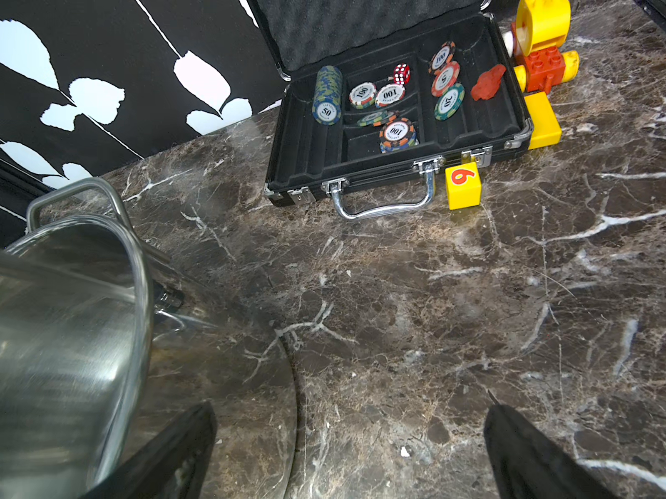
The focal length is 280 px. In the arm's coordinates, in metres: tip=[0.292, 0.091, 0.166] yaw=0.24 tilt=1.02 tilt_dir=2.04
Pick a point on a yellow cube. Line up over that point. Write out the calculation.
Yellow cube: pixel (462, 177)
Spot straight below the gripper: (415, 423)
Offset right in the picture ≈ 0.068 m
Offset up in the picture ≈ 0.183 m
Picture right, in the arm's axes = (cos(yaw), sin(yaw)) = (cos(0.24), sin(0.24)) = (0.971, 0.238)
Picture up, in the arm's axes = (-sin(yaw), cos(yaw)) = (-0.238, 0.971)
Move = offset right * picture right + offset up * picture up = 0.068 * (0.971, 0.238) + 0.183 * (-0.238, 0.971) = (0.022, 0.194) m
Goal = tip + move = (0.292, 0.091) + (0.022, 0.194) = (0.314, 0.285) m
Length of the move = sqrt(0.022^2 + 0.194^2) = 0.195 m
Lined up to begin with (within 0.02 m)? 0.195 >= 0.02, so no
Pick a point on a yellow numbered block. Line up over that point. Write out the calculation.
Yellow numbered block: pixel (545, 136)
Spot straight below the gripper: (415, 423)
Offset right in the picture ≈ 0.147 m
Offset up in the picture ≈ 0.218 m
Picture right, in the arm's axes = (cos(yaw), sin(yaw)) = (cos(0.24), sin(0.24)) = (0.971, 0.238)
Picture up, in the arm's axes = (-sin(yaw), cos(yaw)) = (-0.238, 0.971)
Move = offset right * picture right + offset up * picture up = 0.147 * (0.971, 0.238) + 0.218 * (-0.238, 0.971) = (0.091, 0.247) m
Goal = tip + move = (0.292, 0.091) + (0.091, 0.247) = (0.383, 0.338) m
Length of the move = sqrt(0.091^2 + 0.247^2) = 0.263 m
Lined up to begin with (within 0.02 m)? 0.263 >= 0.02, so no
